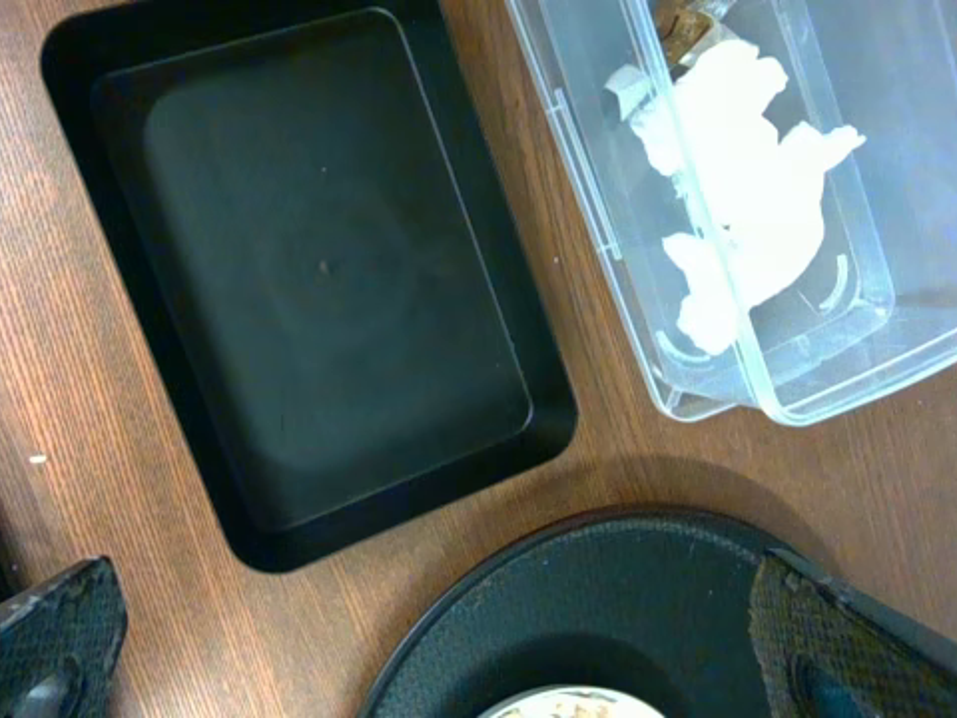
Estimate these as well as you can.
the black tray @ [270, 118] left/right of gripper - Left
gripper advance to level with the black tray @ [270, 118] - 28.9 centimeters
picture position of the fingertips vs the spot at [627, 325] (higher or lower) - Lower
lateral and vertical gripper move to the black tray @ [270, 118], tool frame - Left by 9.0 centimeters / up by 3.7 centimeters
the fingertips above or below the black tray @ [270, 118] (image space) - Below
